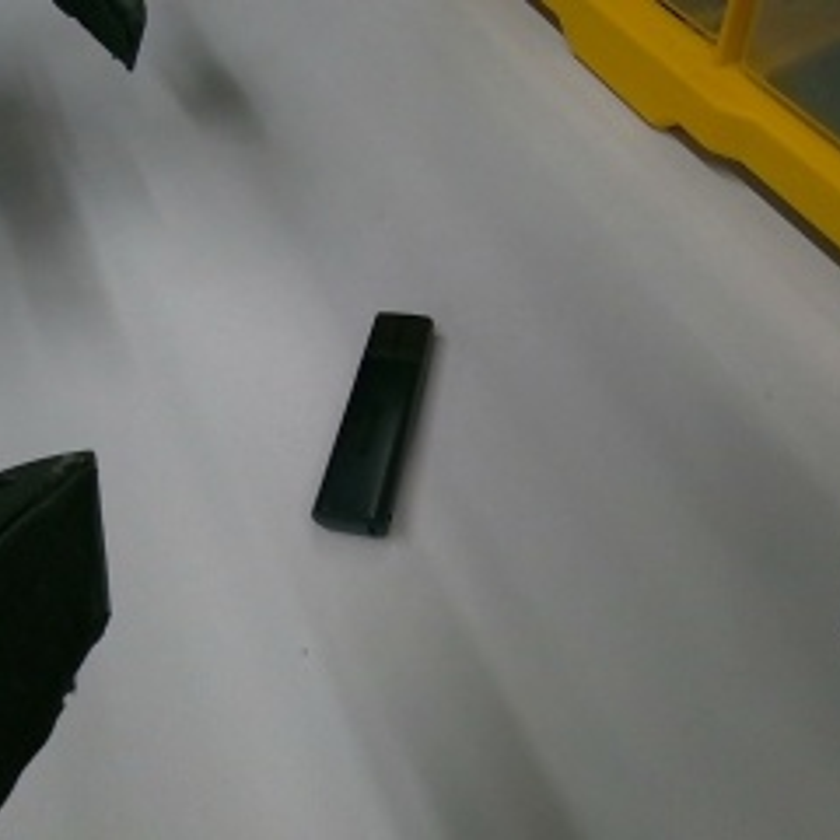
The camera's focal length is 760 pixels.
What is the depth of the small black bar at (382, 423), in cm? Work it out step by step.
Real size: about 1.7 cm
Edges: (343, 414), (408, 430)
Size in pixels = sqrt((408 - 343)^2 + (430 - 414)^2) = 67 px
Depth = focal length * real size / size in pixels = 760 * 1.7 / 67 = 19.3 cm
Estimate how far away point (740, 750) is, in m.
0.15
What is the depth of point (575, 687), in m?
0.16
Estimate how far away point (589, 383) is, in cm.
19.7
